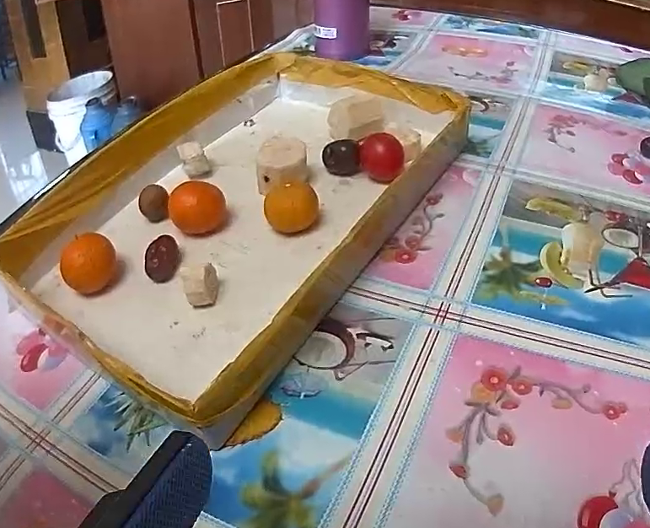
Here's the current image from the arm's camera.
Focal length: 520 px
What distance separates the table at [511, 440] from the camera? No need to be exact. 8 inches
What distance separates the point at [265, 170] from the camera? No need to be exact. 13 inches
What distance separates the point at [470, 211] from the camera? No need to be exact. 12 inches
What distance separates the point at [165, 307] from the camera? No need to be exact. 11 inches
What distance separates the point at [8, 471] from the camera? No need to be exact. 7 inches
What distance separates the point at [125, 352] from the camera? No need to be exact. 10 inches
